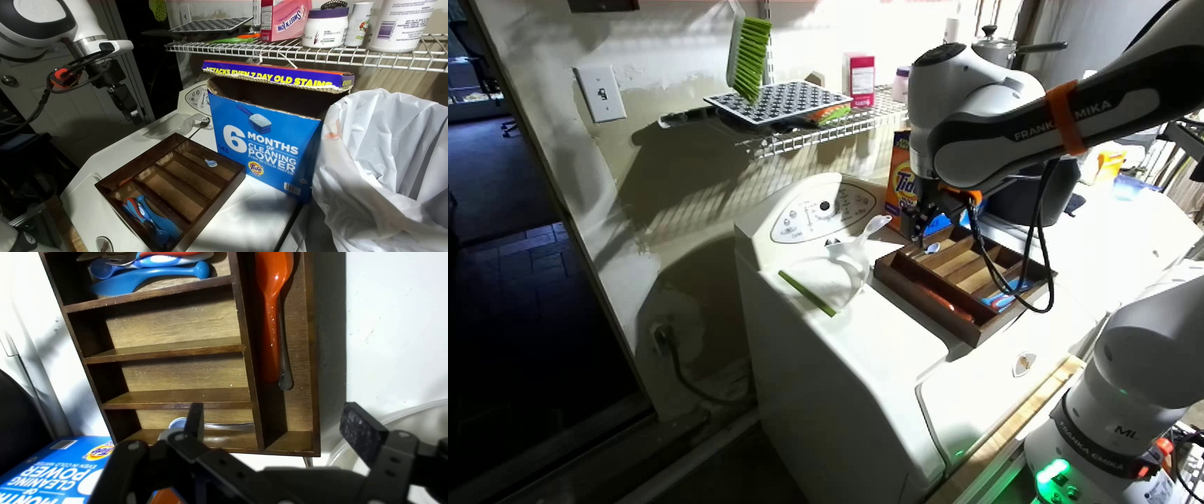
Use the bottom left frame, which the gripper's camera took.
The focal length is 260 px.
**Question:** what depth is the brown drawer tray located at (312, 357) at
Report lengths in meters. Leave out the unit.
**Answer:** 0.265

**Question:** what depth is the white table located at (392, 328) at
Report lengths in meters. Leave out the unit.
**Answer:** 0.280

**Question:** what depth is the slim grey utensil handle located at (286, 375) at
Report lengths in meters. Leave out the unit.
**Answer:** 0.323

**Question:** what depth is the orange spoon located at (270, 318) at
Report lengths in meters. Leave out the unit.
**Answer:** 0.297

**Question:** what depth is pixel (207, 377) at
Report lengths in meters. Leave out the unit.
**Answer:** 0.358

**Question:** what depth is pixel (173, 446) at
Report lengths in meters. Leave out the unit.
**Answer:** 0.108

